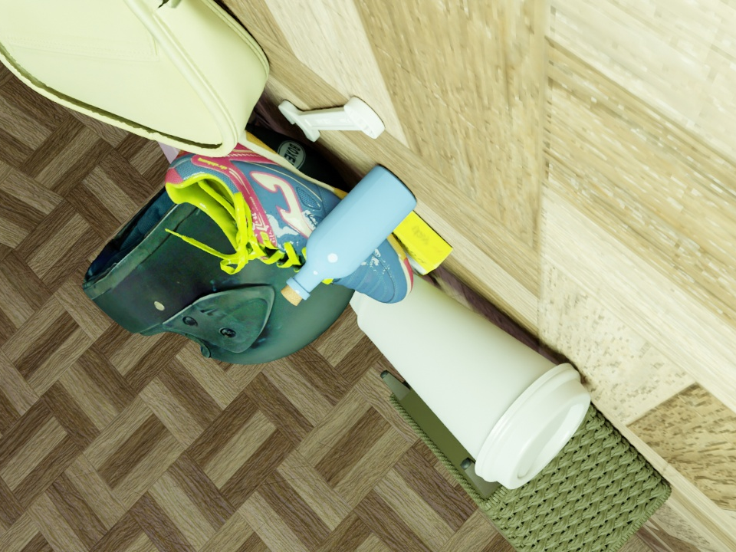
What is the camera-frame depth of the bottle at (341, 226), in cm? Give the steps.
Edge pixels: (401, 181), (287, 300)
Physical size across the view ≈ 13.5 cm
Size in the image = sqrt((401 - 287)^2 + (300 - 181)^2) = 165 px
Focal length ≈ 700 px
Depth = focal length * physical size / size in the image = 700 * 13.5 / 165 = 57.3 cm
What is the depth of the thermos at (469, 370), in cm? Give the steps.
Edge pixels: (360, 293), (515, 488)
Physical size across the view ≈ 24.2 cm
Size in the image = sqrt((515 - 360)^2 + (488 - 293)^2) = 249 px
Depth = focal length * physical size / size in the image = 700 * 24.2 / 249 = 68.0 cm
